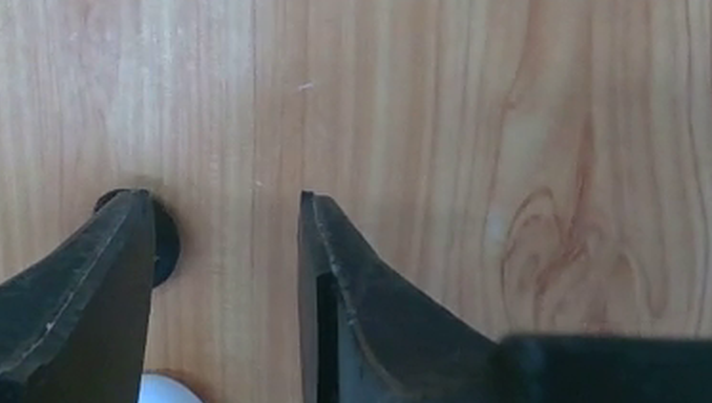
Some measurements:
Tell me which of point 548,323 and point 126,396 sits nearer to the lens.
Point 126,396
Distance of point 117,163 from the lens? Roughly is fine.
18cm
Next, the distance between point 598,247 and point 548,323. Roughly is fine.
2cm
